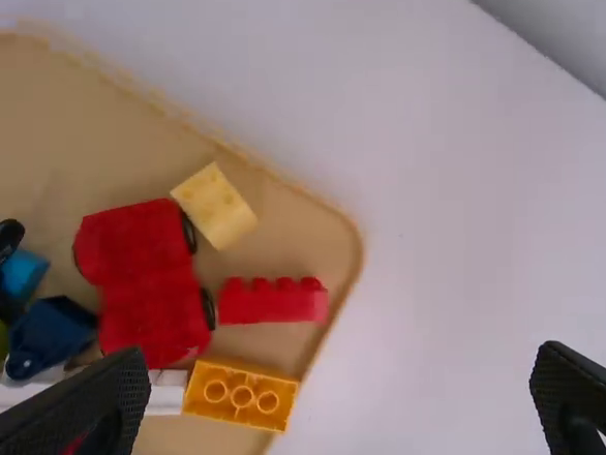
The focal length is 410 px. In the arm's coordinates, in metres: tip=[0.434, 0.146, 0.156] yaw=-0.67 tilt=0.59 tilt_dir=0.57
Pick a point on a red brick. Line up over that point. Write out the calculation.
Red brick: pixel (274, 302)
Where the gripper would land: (288, 302)
Gap right in the image ≈ -0.008 m
Gap up in the image ≈ 0.000 m
Image right, in the arm's axes = (cos(yaw), sin(yaw)) = (cos(-0.67), sin(-0.67)) = (0.784, -0.621)
Image up, in the arm's axes = (-sin(yaw), cos(yaw)) = (0.621, 0.784)
Move = gap right × image right + gap up × image up = -0.008 × (0.784, -0.621) + 0.000 × (0.621, 0.784) = (-0.006, 0.005) m
New position = tip + move = (0.434, 0.146) + (-0.006, 0.005) = (0.428, 0.151) m
Length of the move = √((-0.006)² + 0.005²) = 0.008 m
Lined up before moving (within 0.02 m)? 0.008 < 0.02, so yes
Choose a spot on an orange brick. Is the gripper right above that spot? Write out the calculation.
Orange brick: pixel (241, 395)
Where the gripper would land: (288, 302)
Gap right in the image ≈ -0.027 m
Gap up in the image ≈ -0.057 m
Image right, in the arm's axes = (cos(yaw), sin(yaw)) = (cos(-0.67), sin(-0.67)) = (0.784, -0.621)
Image up, in the arm's axes = (-sin(yaw), cos(yaw)) = (0.621, 0.784)
Move = gap right × image right + gap up × image up = -0.027 × (0.784, -0.621) + (-0.057) × (0.621, 0.784) = (-0.057, -0.028) m
New position = tip + move = (0.434, 0.146) + (-0.057, -0.028) = (0.377, 0.118) m
Length of the move = √((-0.057)² + (-0.028)²) = 0.064 m
Lined up (within 0.02 m)? 0.064 ≥ 0.02, so no
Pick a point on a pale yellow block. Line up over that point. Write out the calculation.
Pale yellow block: pixel (214, 205)
Where the gripper would land: (288, 302)
Gap right in the image ≈ -0.044 m
Gap up in the image ≈ 0.059 m
Image right, in the arm's axes = (cos(yaw), sin(yaw)) = (cos(-0.67), sin(-0.67)) = (0.784, -0.621)
Image up, in the arm's axes = (-sin(yaw), cos(yaw)) = (0.621, 0.784)
Move = gap right × image right + gap up × image up = -0.044 × (0.784, -0.621) + 0.059 × (0.621, 0.784) = (0.002, 0.074) m
New position = tip + move = (0.434, 0.146) + (0.002, 0.074) = (0.436, 0.220) m
Length of the move = √(0.002² + 0.074²) = 0.074 m
Lined up before moving (within 0.02 m)? 0.074 ≥ 0.02, so no
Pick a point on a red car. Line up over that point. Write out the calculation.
Red car: pixel (145, 280)
Where the gripper would land: (288, 302)
Gap right in the image ≈ -0.080 m
Gap up in the image ≈ 0.014 m
Image right, in the arm's axes = (cos(yaw), sin(yaw)) = (cos(-0.67), sin(-0.67)) = (0.784, -0.621)
Image up, in the arm's axes = (-sin(yaw), cos(yaw)) = (0.621, 0.784)
Move = gap right × image right + gap up × image up = -0.080 × (0.784, -0.621) + 0.014 × (0.621, 0.784) = (-0.054, 0.061) m
New position = tip + move = (0.434, 0.146) + (-0.054, 0.061) = (0.380, 0.207) m
Length of the move = √((-0.054)² + 0.061²) = 0.081 m
Lined up before moving (within 0.02 m)? 0.081 ≥ 0.02, so no
